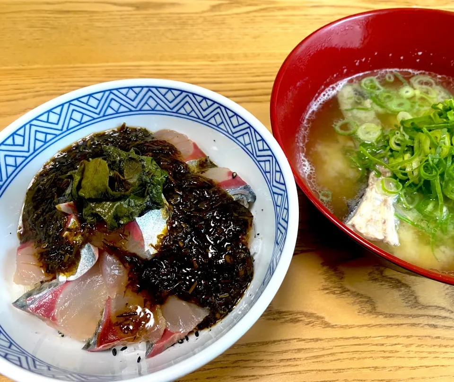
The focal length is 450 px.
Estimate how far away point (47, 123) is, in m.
0.250
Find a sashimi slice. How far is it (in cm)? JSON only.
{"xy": [68, 304], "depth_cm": 21.4}
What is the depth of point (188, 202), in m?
0.229
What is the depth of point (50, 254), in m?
0.221
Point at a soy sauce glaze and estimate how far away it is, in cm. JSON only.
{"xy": [187, 240], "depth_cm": 22.2}
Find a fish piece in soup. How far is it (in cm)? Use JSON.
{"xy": [375, 213], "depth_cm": 26.8}
